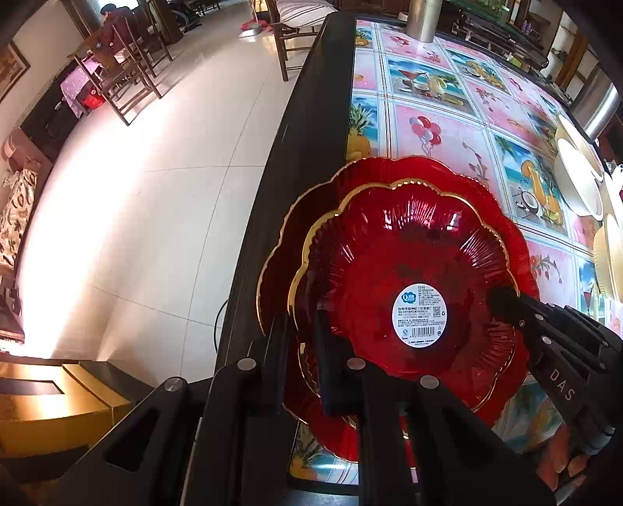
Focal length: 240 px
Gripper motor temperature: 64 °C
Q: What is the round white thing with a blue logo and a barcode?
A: It is a product sticker.
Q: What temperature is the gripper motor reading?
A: 64 °C
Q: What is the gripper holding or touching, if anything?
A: It seems to be touching the red dishes
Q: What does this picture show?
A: Black gripper parts reach over shiny red, gold-rimmed dishes on a table with a colourful patterned cover, in a room with a pale tiled floor and wooden chairs.
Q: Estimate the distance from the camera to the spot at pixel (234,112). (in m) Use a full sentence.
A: Seen from the camera, the spot at pixel (234,112) lies at a depth of 1.328 m.
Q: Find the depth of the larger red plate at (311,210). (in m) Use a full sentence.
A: The larger red plate at (311,210) appears at a camera distance of 0.143 m.
